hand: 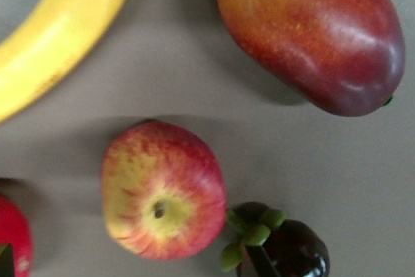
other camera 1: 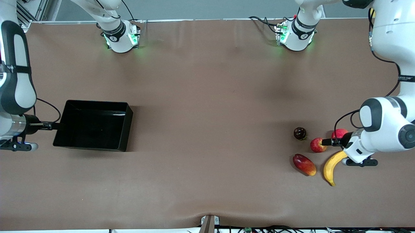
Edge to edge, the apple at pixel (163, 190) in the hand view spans 6.5 centimeters.
